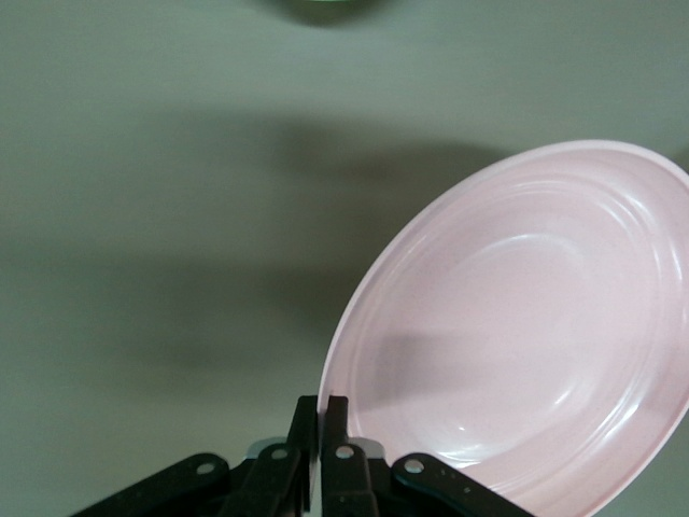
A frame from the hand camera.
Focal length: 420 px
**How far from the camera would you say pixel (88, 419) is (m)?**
0.375 m

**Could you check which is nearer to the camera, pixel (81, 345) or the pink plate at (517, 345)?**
the pink plate at (517, 345)

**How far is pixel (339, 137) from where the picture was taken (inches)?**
11.1 in

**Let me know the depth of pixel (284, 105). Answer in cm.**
27.2 cm

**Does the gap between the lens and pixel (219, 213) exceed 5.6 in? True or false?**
true

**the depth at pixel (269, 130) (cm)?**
27.8 cm

